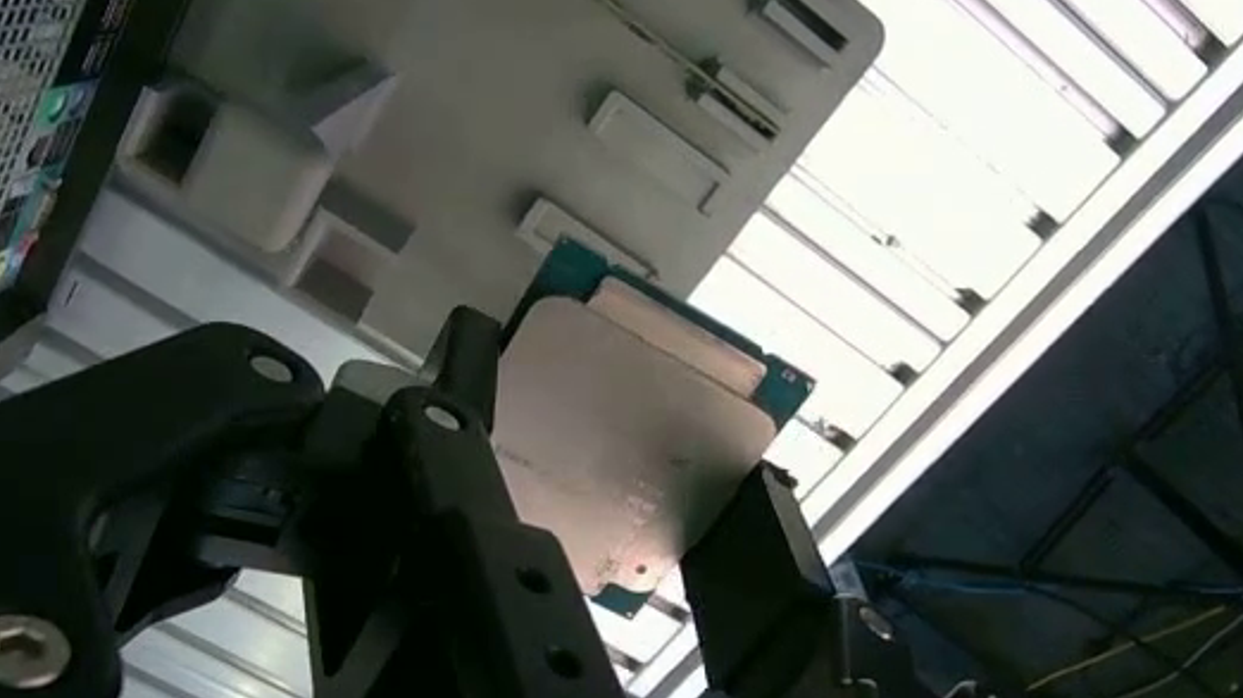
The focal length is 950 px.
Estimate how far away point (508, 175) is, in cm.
36.5
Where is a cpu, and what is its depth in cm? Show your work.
Location: (636, 444)
Edge pixels: (503, 340), (722, 505)
Size in the image = sqrt((722 - 503)**2 + (505 - 340)**2) = 274 px
Real size ~ 4.3 cm
Distance = focal length * real size / size in the image = 950 * 4.3 / 274 = 14.9 cm
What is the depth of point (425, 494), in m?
0.093
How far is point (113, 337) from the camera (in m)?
0.407
